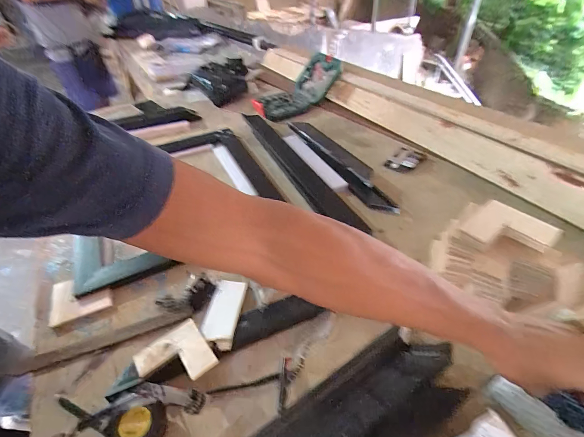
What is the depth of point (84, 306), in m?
0.530
